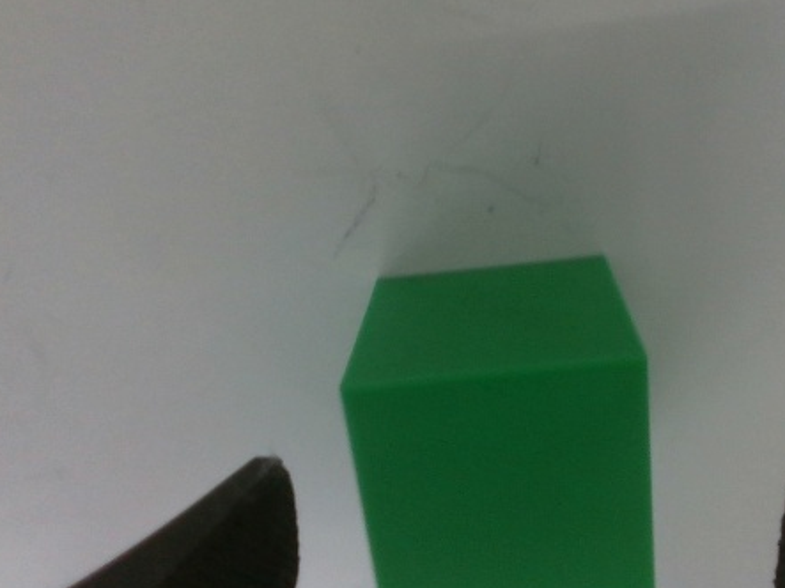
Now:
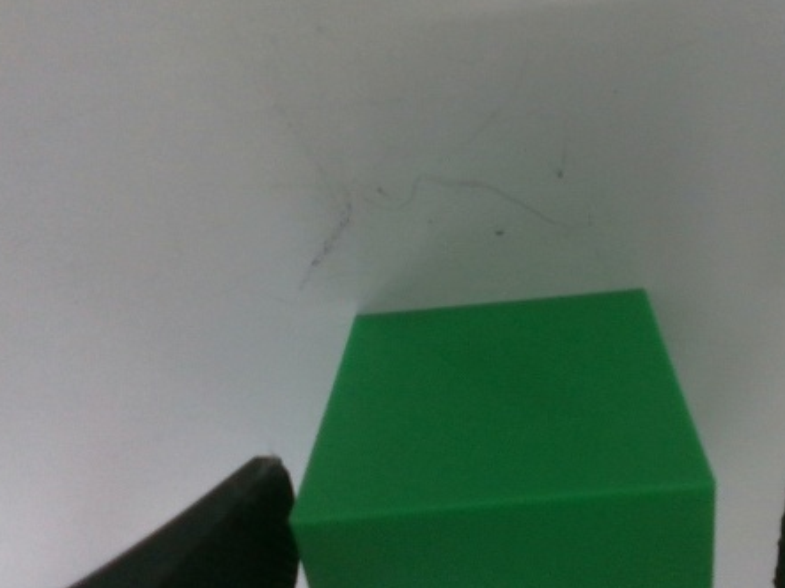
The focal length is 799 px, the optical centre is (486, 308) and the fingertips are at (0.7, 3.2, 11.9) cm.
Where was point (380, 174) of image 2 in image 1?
[399, 162]
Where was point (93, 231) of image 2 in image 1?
[173, 210]
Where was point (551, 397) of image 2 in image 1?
[528, 318]
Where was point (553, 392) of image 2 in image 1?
[529, 315]
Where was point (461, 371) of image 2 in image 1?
[460, 306]
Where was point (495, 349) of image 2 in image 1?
[486, 294]
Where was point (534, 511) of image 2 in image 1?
[511, 382]
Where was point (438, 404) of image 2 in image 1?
[442, 326]
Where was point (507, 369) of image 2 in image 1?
[495, 304]
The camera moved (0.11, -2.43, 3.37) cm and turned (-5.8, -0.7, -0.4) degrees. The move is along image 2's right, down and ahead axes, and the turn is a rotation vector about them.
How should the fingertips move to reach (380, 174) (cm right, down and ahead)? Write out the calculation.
Same point in image 1: (399, 162)
Lens distortion: small
Without the rotation = (399, 162) rotated by (5.8, 0.7, 0.4) degrees = (408, 76)
Shift in y = 76 - 174 = -98 px
Pixels from centre = 76 - 308 = -232 px
Depth = (focal length * move down - pixels from centre * move ahead) / shift = (799 * (-2.43) - (-232) * 3.37) / (-98) = (-1941.57 - (-781.84)) / (-98) = -1159.73 / (-98) = 11.8 cm
Right of the camera = (x - centre x) * depth / focal length = (380 - 486) * 11.8 / 799 = -1.6 cm
Down from the camera = (y - centre y) * depth / focal length = (174 - 308) * 11.8 / 799 = -2.0 cm
From the fingertips = (right, down, depth) - fingertips = (-1.6, -2.0, 11.8) - (0.7, 3.2, 11.9) = (-2.3, -5.2, -0.1) cm
Between the fingers? no
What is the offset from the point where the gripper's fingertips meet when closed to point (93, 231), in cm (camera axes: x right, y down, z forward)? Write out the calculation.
Same point in image 1: (173, 210)
Lens distortion: small
Without the rotation = (173, 210) rotated by (5.8, 0.7, 0.4) degrees = (180, 125)
Shift in y = 125 - 231 = -106 px
Pixels from centre = 125 - 308 = -183 px
Depth = (focal length * move down - pixels from centre * move ahead) / shift = (799 * (-2.43) - (-183) * 3.37) / (-106) = (-1941.57 - (-616.71)) / (-106) = -1324.86 / (-106) = 12.5 cm
Right of the camera = (x - centre x) * depth / focal length = (93 - 486) * 12.5 / 799 = -6.1 cm
Down from the camera = (y - centre y) * depth / focal length = (231 - 308) * 12.5 / 799 = -1.2 cm
From the fingertips = (right, down, depth) - fingertips = (-6.1, -1.2, 12.5) - (0.7, 3.2, 11.9) = (-6.8, -4.4, 0.6) cm
Between the fingers? no
